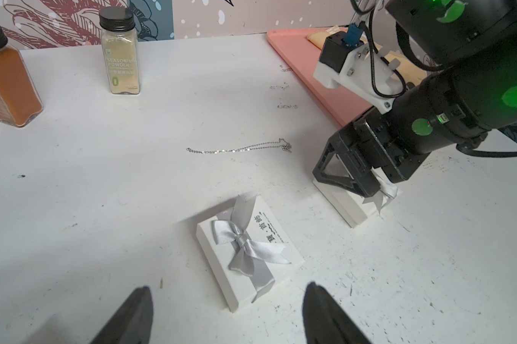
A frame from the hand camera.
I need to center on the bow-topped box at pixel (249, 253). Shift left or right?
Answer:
Right.
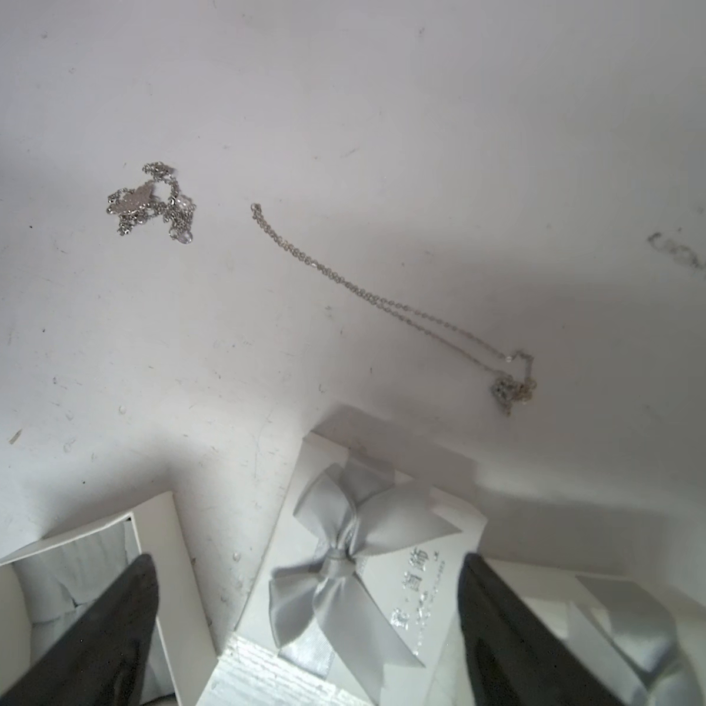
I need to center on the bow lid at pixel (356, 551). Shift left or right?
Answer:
Right.
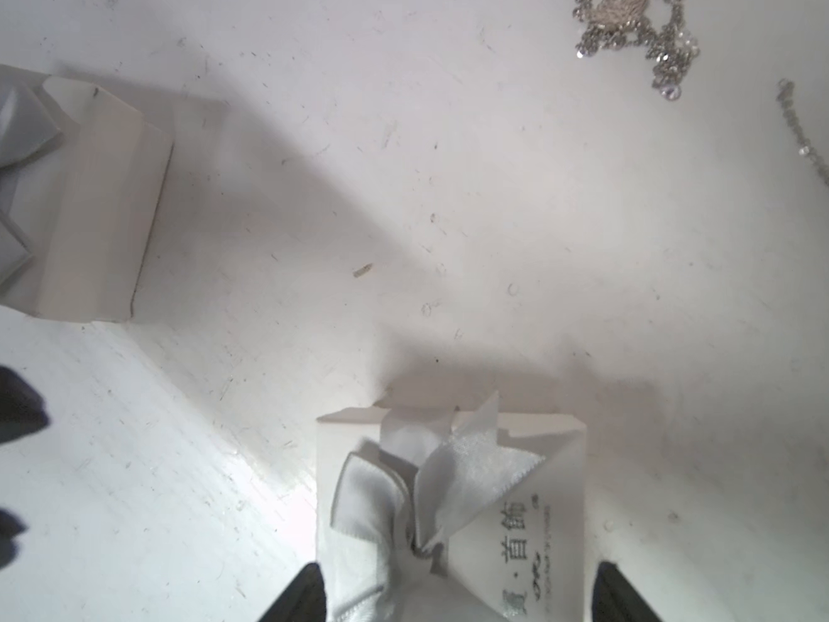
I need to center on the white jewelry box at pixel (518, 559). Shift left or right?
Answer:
Right.
